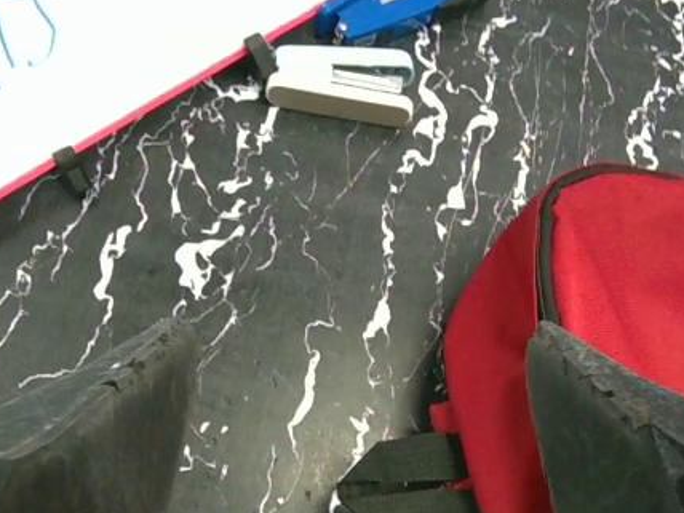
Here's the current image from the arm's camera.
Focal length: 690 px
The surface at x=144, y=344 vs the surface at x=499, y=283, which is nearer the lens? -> The surface at x=144, y=344
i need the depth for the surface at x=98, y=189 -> 46.7 centimetres
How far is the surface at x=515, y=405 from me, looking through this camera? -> 33.7 centimetres
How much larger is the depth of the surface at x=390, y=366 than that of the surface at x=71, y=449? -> 35.2 centimetres
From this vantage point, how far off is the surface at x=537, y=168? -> 51.3 centimetres
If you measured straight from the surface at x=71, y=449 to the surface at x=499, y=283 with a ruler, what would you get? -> 31.6 centimetres
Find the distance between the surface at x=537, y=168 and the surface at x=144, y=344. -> 43.5 centimetres
